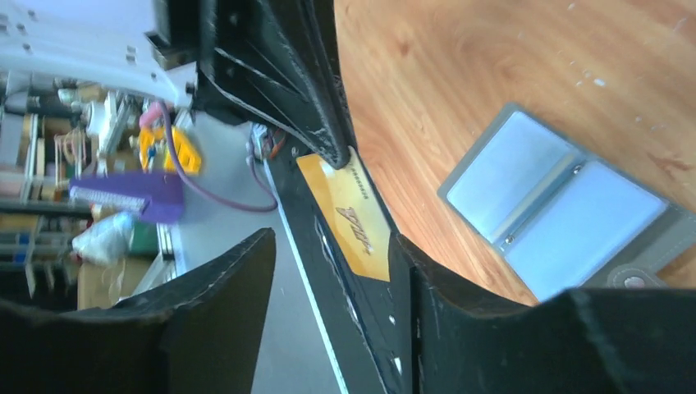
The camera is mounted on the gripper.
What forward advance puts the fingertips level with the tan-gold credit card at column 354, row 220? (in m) 0.035 m more.
